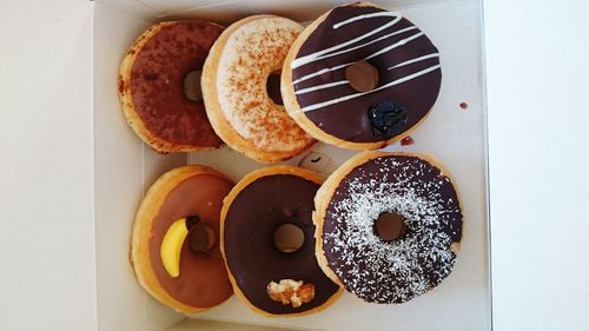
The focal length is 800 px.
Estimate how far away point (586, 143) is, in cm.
35.3
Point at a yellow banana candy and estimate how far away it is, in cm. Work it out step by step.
Position in the image: (173, 246)
Endpoints: (170, 275), (180, 218)
Span in the image = sqrt((180 - 170)^2 + (275 - 218)^2) = 58 px
Actual span: about 3.5 cm
Distance from the camera = focal length * actual span / span in the image = 800 * 3.5 / 58 = 48.3 cm
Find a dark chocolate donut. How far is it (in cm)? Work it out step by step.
Position in the image: (260, 250)
Endpoints: (262, 170), (286, 315)
Span in the image = sqrt((286 - 262)^2 + (315 - 170)^2) = 147 px
Actual span: about 8.9 cm
Distance from the camera = focal length * actual span / span in the image = 800 * 8.9 / 147 = 48.4 cm
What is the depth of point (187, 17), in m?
0.51
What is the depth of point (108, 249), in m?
0.47
